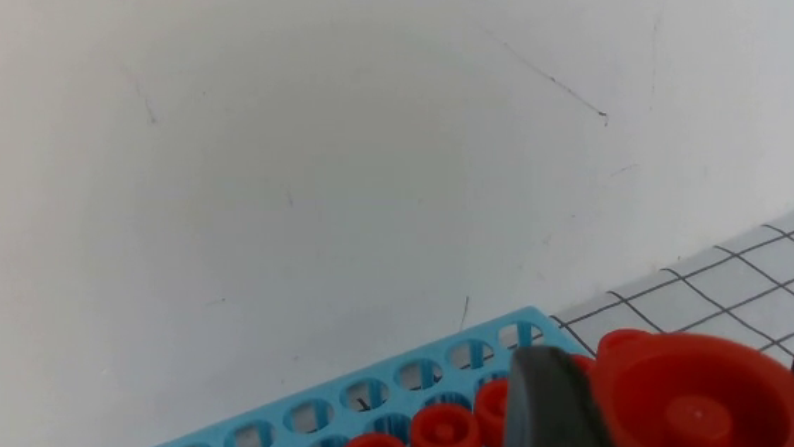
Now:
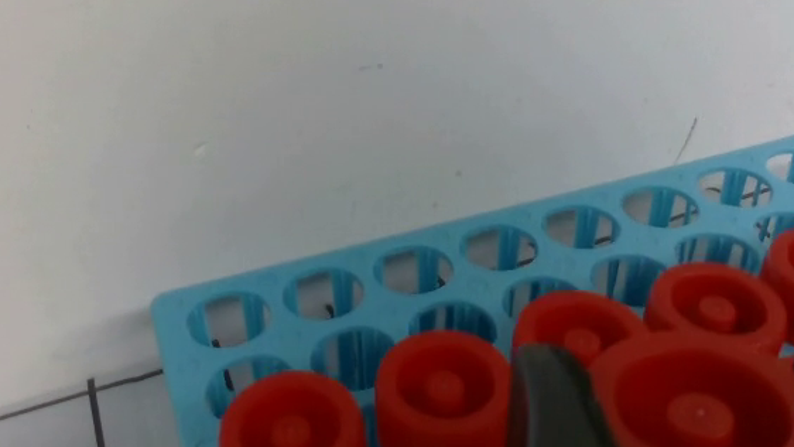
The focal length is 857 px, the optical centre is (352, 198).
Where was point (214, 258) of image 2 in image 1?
[123, 440]
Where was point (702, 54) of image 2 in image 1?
[461, 254]
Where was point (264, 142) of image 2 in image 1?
[149, 359]
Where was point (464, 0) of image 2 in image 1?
[275, 251]
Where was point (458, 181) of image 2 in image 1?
[297, 363]
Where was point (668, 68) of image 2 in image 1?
[437, 267]
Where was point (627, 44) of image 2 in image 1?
[402, 257]
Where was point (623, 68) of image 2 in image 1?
[403, 272]
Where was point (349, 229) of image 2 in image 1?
[220, 407]
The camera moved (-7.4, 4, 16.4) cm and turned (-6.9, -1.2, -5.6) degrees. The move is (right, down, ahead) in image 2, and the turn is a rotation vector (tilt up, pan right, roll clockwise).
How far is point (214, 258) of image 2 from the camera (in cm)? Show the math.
In image 1: (123, 440)
Lens distortion: small
Corrected for the turn = (123, 440) rotated by (6.9, 1.2, 5.6) degrees = (131, 309)
Shift in x = 131 − 214 = -83 px
Pixels from centre = 131 − 352 = -221 px
Depth = (focal length × move right − pixels from centre × move ahead) / shift = (857 × (-7.4) − (-221) × 16.4) / (-83) = (-6341.8 − (-3624.4)) / (-83) = -2717.4 / (-83) = 32.7 cm
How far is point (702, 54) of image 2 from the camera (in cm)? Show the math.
In image 1: (461, 254)
Lens distortion: small
Corrected for the turn = (461, 254) rotated by (6.9, 1.2, 5.6) degrees = (478, 162)
Shift in x = 478 − 702 = -224 px
Pixels from centre = 478 − 352 = 126 px
Depth = (focal length × move right − pixels from centre × move ahead) / shift = (857 × (-7.4) − 126 × 16.4) / (-224) = (-6341.8 − 2066.4) / (-224) = -8408.2 / (-224) = 37.5 cm
